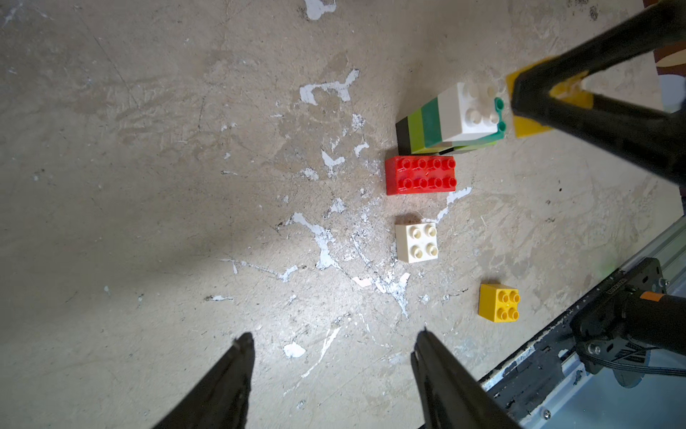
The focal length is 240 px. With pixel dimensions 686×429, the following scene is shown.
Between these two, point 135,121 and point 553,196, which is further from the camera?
point 553,196

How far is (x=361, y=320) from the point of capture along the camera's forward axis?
0.217 m

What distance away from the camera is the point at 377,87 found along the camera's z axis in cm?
22.6

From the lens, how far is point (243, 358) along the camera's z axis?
0.269 feet

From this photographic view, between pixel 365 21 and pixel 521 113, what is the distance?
17.1 cm

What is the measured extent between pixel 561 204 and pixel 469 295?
7.00 inches

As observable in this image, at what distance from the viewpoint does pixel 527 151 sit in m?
0.288

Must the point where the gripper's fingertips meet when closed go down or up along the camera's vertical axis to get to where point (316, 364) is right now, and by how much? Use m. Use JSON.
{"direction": "down", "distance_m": 0.071}

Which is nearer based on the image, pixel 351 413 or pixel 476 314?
pixel 351 413

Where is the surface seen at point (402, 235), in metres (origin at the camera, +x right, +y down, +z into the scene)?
(0.057, 0.022, 0.219)

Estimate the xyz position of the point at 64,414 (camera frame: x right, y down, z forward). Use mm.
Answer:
(-174, 121, 152)

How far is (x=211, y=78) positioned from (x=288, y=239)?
0.129 m

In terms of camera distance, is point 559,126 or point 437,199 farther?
point 437,199

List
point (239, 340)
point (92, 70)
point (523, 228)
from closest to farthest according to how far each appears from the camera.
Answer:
1. point (239, 340)
2. point (92, 70)
3. point (523, 228)

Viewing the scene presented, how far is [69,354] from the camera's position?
153 mm

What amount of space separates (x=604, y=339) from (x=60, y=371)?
0.535m

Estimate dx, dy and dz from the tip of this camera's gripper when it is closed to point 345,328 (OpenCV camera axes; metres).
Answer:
(0.005, 0.047, 0.117)

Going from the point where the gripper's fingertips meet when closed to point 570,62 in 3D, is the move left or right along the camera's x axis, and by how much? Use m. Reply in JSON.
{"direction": "right", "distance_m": 0.095}

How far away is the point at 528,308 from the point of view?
0.937 ft

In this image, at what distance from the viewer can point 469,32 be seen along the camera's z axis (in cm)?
26.3

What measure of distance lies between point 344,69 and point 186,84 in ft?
0.417

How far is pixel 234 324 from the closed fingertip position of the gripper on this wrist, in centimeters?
12.4

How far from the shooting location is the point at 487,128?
6.53 inches

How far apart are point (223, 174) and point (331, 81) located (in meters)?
0.118

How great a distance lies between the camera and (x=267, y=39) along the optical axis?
0.195 metres

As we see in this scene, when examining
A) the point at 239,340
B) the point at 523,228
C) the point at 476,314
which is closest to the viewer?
the point at 239,340

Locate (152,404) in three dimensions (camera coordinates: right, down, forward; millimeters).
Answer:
(-130, 126, 167)
